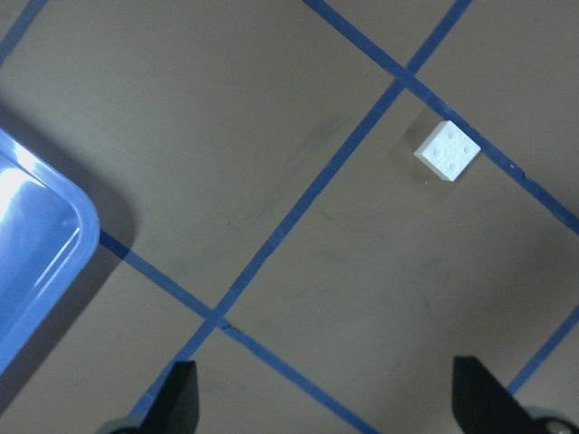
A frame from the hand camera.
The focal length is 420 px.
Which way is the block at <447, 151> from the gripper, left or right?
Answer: right
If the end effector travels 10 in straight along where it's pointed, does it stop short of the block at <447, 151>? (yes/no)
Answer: no
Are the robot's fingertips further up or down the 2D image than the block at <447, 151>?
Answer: down
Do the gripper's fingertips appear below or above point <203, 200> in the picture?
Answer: below
